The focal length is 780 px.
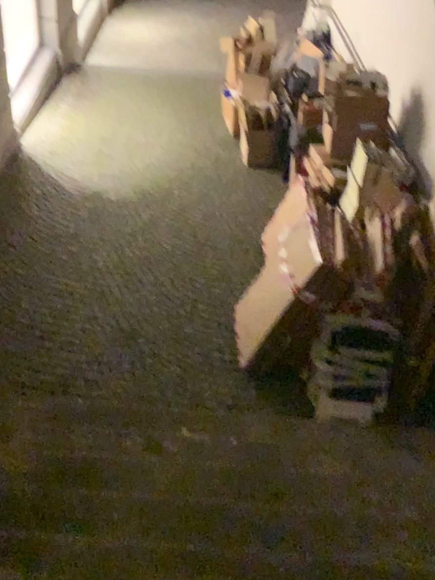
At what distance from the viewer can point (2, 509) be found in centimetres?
295

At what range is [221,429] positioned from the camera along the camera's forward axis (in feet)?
13.1

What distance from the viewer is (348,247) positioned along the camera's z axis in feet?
14.4

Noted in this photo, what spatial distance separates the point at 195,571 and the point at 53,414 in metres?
1.55

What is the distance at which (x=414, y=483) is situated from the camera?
352 centimetres

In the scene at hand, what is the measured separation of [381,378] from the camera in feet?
13.8

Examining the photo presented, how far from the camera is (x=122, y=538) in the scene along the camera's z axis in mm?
2803

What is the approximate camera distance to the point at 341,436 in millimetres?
4088

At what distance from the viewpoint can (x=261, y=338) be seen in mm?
4464

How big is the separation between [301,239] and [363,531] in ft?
6.71

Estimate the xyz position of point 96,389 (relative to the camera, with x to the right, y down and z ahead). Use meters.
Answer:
(-0.66, 0.54, 4.32)

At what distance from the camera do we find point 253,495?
324 cm

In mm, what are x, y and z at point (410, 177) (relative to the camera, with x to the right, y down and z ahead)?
(1209, -703, 4846)

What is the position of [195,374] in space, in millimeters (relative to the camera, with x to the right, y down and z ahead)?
(-129, 494, 4602)
